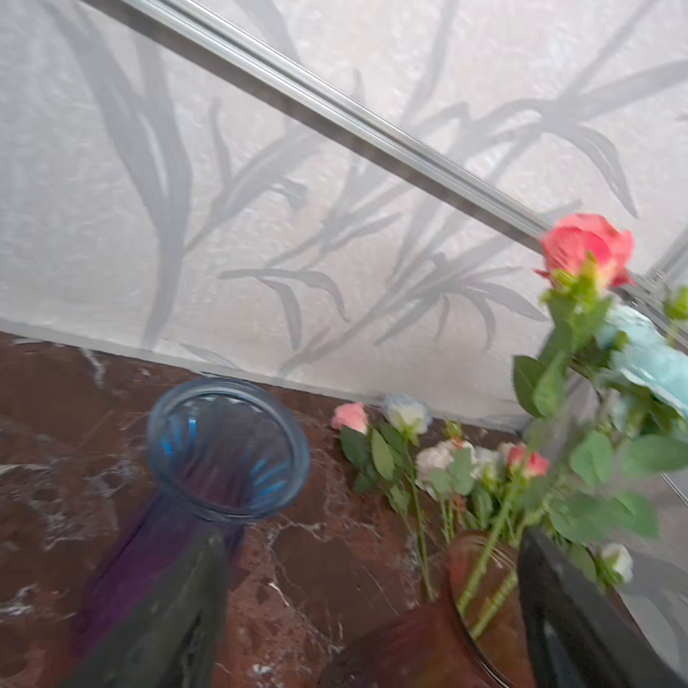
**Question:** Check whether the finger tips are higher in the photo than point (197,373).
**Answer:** no

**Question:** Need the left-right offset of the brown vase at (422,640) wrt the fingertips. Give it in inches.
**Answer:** 1.4 to the right

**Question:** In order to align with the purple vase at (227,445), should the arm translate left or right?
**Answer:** left

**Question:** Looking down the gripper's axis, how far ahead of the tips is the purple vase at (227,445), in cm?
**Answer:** 16.8

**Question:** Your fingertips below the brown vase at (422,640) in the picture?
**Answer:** no

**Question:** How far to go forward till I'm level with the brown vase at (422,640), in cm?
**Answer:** 10.3

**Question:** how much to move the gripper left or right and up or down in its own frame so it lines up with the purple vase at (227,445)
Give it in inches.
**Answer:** 4.1 to the left, then 5.2 down

